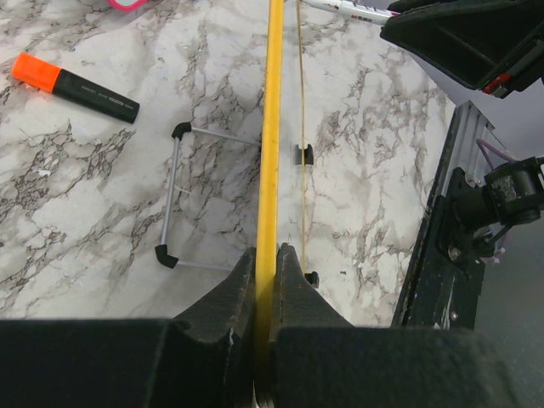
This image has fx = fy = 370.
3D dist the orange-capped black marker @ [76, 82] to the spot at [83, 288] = 7 in
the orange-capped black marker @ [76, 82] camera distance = 14 in
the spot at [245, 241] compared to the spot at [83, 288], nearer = the spot at [83, 288]
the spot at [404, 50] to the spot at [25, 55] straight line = 25 in
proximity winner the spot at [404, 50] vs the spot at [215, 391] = the spot at [215, 391]
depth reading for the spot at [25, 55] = 13 in
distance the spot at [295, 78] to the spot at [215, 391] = 20 in
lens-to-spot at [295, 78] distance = 21 in
